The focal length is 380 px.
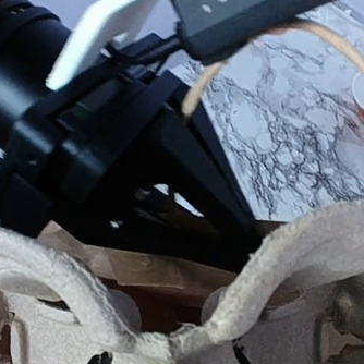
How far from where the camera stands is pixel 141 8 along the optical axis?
108 mm

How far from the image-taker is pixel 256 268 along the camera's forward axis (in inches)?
2.60

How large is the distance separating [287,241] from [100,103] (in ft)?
0.238

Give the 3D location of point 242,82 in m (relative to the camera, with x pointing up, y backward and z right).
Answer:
(0.175, -0.642, 0.107)

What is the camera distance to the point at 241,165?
1.803ft

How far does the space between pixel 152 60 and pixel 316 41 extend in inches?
24.77

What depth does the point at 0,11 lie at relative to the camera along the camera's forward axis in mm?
122

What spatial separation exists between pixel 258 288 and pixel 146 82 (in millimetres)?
96

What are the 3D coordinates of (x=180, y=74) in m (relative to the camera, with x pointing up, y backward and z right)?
(0.201, -0.688, -0.002)

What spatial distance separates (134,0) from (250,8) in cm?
3.3

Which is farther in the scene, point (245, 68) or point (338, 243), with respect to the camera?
point (245, 68)

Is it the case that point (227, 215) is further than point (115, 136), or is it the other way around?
point (227, 215)

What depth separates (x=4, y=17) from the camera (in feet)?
0.399

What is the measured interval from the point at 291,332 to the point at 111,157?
0.082 metres

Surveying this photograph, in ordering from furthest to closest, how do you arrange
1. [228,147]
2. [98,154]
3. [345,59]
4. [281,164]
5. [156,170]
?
[345,59]
[228,147]
[281,164]
[156,170]
[98,154]

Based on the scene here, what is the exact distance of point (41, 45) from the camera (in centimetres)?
12.4

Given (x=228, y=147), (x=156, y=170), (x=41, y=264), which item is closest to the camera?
(x=41, y=264)

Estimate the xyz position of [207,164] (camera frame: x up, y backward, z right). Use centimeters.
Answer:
(0.6, -13.4, 0.9)

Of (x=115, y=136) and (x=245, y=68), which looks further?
(x=245, y=68)

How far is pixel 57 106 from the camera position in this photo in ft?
0.337

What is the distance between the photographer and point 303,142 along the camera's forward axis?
54.7cm

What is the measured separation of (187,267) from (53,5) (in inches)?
21.82

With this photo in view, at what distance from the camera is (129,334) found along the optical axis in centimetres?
6.8
